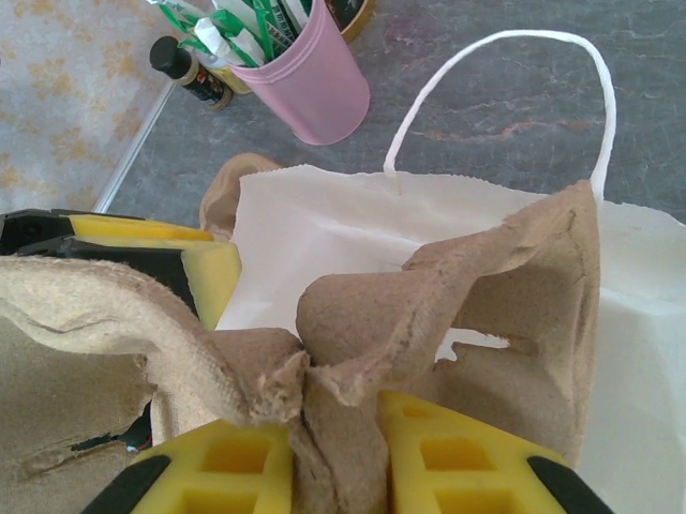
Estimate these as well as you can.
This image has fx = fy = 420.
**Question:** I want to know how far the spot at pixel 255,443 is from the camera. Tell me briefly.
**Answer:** It's 7.0 cm away.

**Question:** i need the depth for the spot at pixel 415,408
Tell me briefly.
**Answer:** Close to 8.0 cm.

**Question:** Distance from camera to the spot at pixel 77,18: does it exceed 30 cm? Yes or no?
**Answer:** yes

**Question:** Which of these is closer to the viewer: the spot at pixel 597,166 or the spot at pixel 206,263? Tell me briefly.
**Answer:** The nearer one is the spot at pixel 206,263.

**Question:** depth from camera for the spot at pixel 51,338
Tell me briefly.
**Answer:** Around 8.0 cm.

